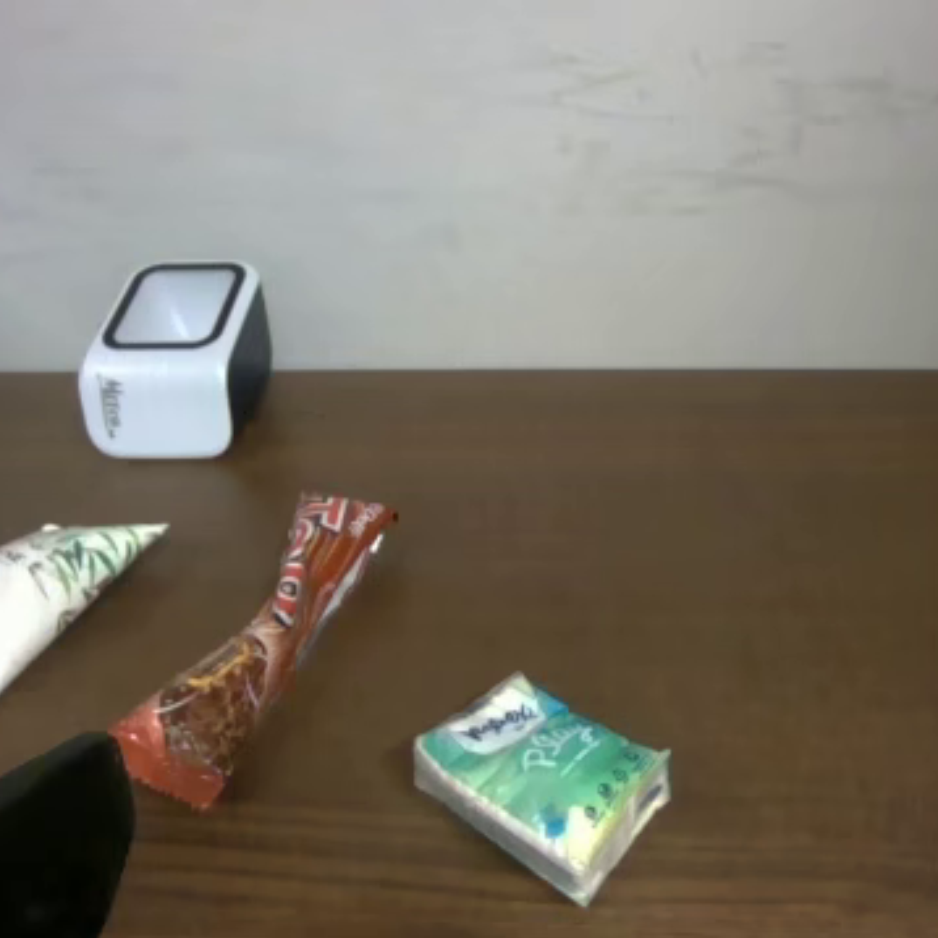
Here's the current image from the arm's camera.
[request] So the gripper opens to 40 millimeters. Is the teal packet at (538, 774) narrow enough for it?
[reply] no
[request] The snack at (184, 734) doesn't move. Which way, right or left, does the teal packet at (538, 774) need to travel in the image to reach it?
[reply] left
